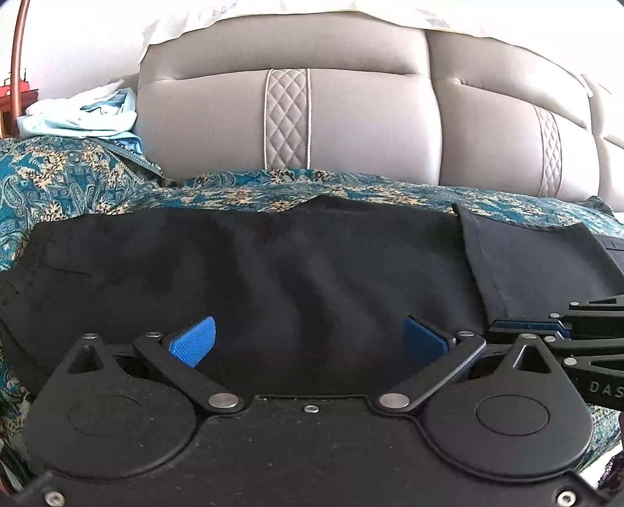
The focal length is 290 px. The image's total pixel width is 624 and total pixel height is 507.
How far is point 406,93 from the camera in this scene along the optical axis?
52.0 centimetres

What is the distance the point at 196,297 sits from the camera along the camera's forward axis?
0.631 feet

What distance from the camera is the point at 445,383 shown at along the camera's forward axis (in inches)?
2.61

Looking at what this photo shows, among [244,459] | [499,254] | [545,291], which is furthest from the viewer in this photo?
[499,254]

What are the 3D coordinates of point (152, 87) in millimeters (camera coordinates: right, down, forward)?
(-356, -358, 513)

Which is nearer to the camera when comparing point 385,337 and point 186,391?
point 186,391

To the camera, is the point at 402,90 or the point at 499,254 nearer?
the point at 499,254

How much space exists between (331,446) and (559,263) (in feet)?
1.04

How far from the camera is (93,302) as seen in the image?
0.573 ft

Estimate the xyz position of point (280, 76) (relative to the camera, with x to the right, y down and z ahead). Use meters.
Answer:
(-0.059, -0.334, 0.501)

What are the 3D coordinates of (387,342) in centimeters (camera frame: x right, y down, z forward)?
(4.8, 6.0, 17.2)

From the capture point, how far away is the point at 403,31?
500mm

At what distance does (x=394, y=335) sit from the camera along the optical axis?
17.7 centimetres

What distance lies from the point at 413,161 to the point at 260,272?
0.45m

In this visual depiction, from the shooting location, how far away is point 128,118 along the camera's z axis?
0.50 meters

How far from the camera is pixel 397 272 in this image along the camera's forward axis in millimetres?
225

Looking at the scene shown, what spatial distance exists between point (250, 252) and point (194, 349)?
0.431ft

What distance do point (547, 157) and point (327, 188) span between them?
1.921 feet

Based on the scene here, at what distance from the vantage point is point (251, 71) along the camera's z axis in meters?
0.51

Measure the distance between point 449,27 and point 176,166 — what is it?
711mm

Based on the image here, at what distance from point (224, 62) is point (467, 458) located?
67.1 centimetres

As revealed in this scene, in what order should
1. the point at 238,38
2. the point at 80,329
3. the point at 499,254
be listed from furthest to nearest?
the point at 238,38, the point at 499,254, the point at 80,329

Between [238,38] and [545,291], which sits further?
[238,38]
